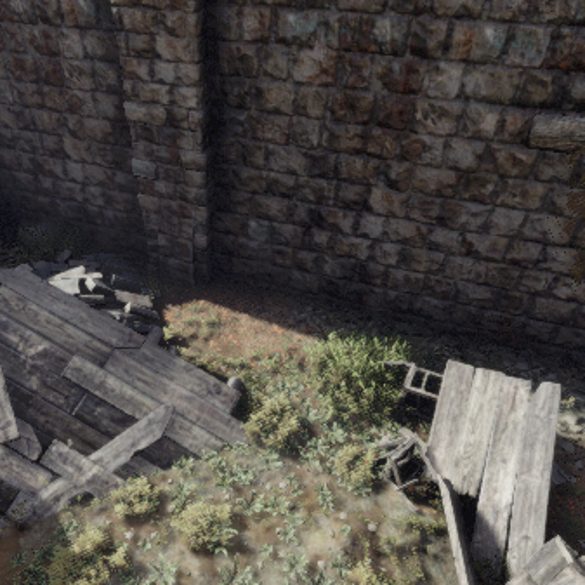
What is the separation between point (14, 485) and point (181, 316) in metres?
4.29

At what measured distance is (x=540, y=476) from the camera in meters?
7.41

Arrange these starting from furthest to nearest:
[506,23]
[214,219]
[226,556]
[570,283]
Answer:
1. [214,219]
2. [570,283]
3. [506,23]
4. [226,556]

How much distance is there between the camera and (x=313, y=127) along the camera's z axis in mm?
8741

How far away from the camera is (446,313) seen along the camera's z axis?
1022 centimetres

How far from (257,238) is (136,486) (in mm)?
5017

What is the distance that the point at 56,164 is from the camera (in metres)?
10.6

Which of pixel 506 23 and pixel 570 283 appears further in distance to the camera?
pixel 570 283

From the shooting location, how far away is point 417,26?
24.9ft

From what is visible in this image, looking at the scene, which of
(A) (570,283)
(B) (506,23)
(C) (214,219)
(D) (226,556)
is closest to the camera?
(D) (226,556)

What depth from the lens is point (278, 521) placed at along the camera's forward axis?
7070 mm

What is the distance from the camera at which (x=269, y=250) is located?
10.4 meters

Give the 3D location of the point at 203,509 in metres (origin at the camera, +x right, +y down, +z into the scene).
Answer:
(-1.18, 2.86, 6.96)

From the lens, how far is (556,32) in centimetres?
730

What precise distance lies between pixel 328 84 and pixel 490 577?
677 cm

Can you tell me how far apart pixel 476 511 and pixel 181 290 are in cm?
628

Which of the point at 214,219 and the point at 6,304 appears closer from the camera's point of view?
the point at 6,304

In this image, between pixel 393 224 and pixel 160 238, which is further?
pixel 160 238

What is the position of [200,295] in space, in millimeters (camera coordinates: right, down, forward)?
(-1831, 98, 10610)

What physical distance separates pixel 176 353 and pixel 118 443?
65.0 inches

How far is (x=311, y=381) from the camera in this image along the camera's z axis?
9108mm

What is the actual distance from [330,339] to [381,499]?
283 centimetres

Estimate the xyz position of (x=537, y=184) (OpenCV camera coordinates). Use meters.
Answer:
(3.27, -1.42, 8.45)
